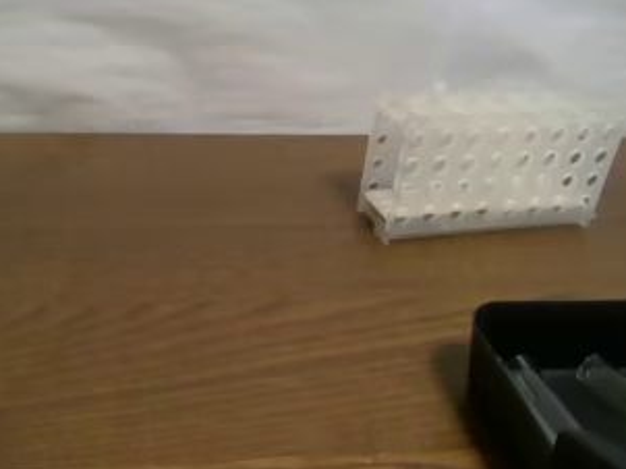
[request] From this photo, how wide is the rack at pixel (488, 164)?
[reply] 10.1cm
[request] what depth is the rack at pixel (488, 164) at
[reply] 46.6cm
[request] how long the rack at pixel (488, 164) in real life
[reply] 17.8cm
